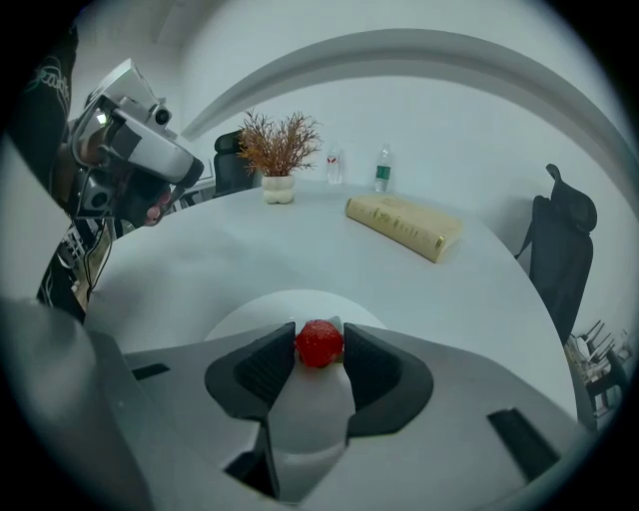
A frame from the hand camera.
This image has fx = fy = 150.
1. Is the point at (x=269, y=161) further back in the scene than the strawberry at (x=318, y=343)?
yes
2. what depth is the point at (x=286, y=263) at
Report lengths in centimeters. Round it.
20 centimeters
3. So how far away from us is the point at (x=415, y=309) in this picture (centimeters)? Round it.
14 centimeters
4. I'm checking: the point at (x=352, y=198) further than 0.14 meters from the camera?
yes
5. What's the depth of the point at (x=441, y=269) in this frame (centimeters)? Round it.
19 centimeters
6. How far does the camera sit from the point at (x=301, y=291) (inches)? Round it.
6 inches
